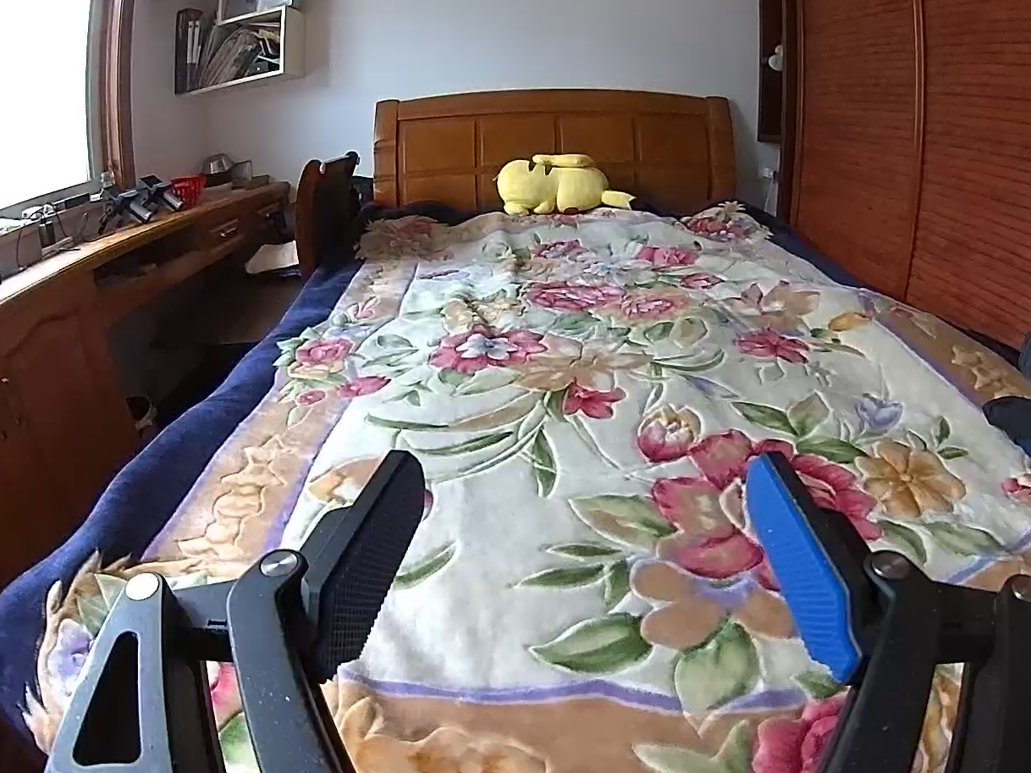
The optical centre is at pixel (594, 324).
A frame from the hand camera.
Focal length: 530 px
Operator: Give the position of the plush toy in the camera frame (x forward, y left, z up), in m.
Robot: [1.692, 0.105, 0.481]
